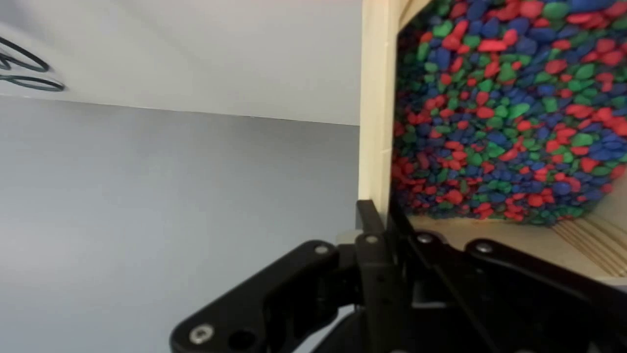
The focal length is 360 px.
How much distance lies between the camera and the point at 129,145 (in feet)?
2.498

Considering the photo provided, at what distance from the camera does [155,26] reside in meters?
0.427

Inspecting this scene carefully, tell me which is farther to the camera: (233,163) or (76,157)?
(76,157)

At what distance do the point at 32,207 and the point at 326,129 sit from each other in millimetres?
801

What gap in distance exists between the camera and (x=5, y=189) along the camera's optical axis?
0.973 metres

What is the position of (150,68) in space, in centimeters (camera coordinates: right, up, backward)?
(-25.6, 17.0, -55.7)

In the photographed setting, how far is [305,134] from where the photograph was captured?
548 mm

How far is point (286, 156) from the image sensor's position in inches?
21.86

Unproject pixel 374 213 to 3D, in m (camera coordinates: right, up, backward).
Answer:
(0.025, -0.015, -0.150)

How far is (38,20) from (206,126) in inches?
10.95

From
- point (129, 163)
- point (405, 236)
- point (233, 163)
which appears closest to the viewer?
point (405, 236)

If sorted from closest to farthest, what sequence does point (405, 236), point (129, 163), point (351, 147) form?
point (405, 236) → point (351, 147) → point (129, 163)

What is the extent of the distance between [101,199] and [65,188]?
0.150 meters

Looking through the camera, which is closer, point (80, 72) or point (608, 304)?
point (608, 304)

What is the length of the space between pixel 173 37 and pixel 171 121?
0.305 meters

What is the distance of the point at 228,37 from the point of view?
40.0cm

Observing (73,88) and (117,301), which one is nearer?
(117,301)

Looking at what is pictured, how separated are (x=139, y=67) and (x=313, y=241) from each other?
559 mm

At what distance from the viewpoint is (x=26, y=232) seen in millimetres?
858

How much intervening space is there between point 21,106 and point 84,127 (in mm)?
391

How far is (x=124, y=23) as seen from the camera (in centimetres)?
44.6

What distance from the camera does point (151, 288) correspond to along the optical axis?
623 mm

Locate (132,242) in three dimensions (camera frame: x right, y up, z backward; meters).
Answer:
(-0.343, -0.121, -0.675)
